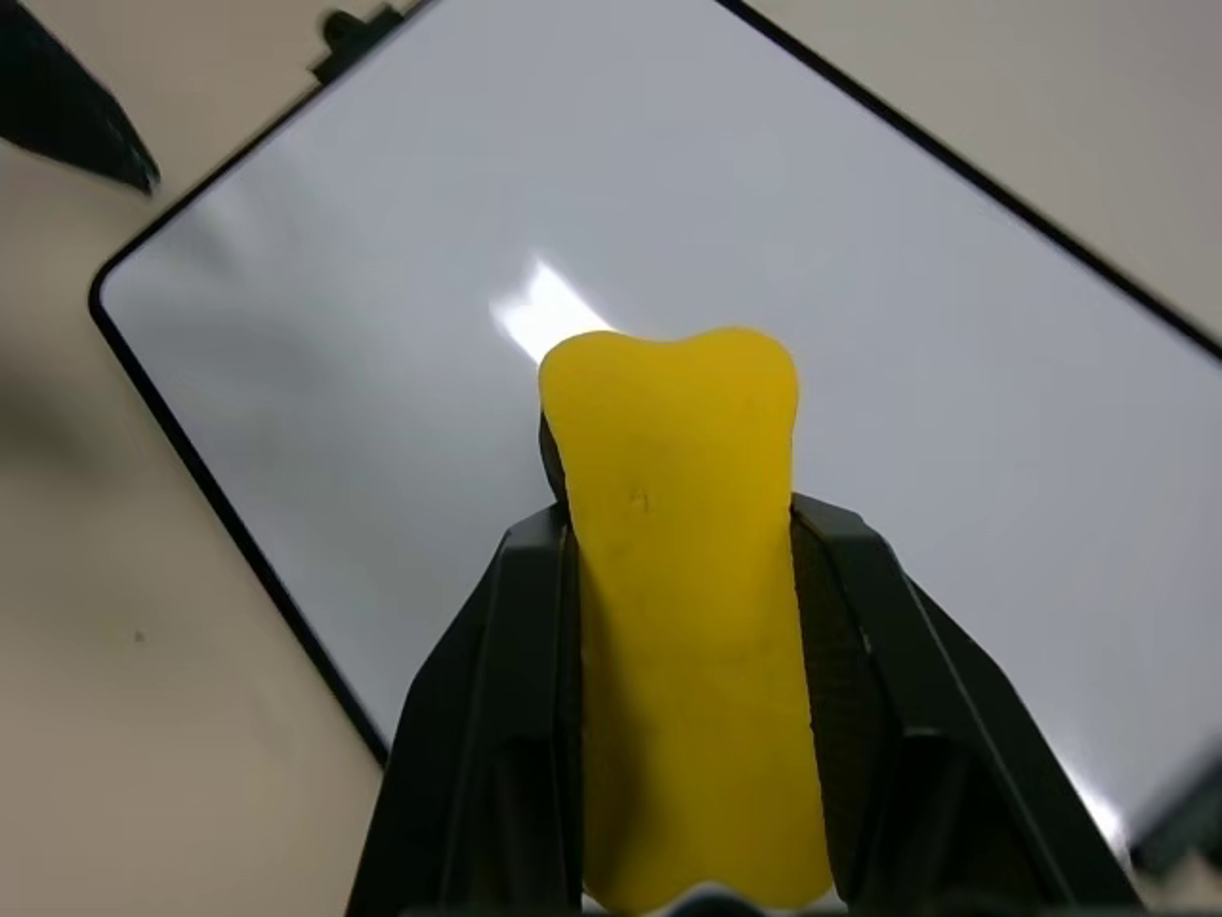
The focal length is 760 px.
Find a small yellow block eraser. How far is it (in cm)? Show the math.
Location: (673, 434)
Edge pixels: (666, 342), (702, 881)
Span in the image = √((702 − 666)² + (881 − 342)²) = 540 px
Physical span ≈ 6.5 cm
Distance from the camera = focal length × physical span / span in the image = 760 × 6.5 / 540 = 9.1 cm
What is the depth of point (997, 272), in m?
0.177
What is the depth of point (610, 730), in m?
0.086
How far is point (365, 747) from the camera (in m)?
0.175
